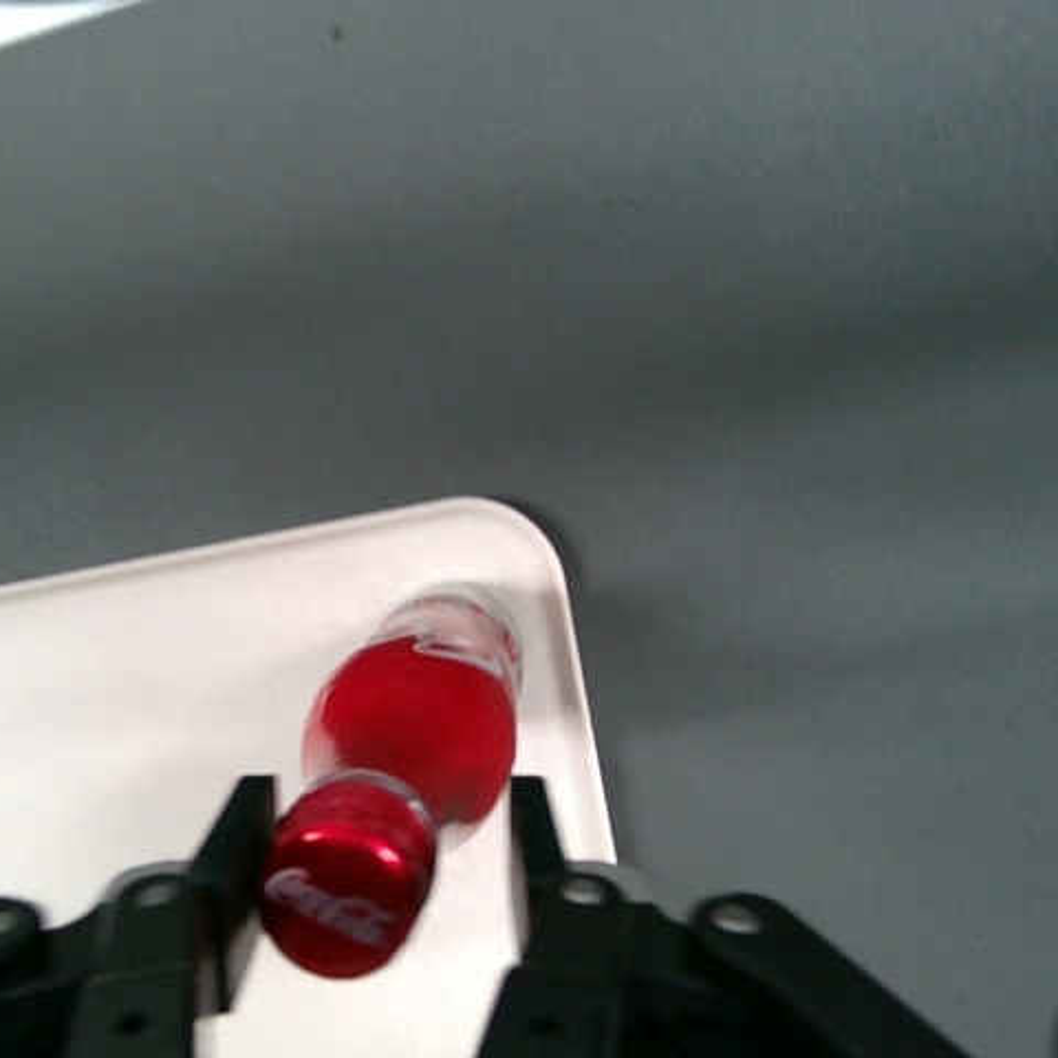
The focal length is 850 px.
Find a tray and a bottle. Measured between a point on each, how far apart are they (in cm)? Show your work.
Tray: at (29, 739), depth ≈ 33.1 cm
Bottle: at (411, 726), depth ≈ 16.2 cm
Offset across the image ≈ 16.0 cm
Depth offset = 33.1 - 16.2 = 16.9 cm
Distance = √(offset across the image² + depth offset²) = √(16.0² + 16.9²) = 23.3 cm
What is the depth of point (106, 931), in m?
0.10
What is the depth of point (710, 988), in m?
0.10
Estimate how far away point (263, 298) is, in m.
0.31
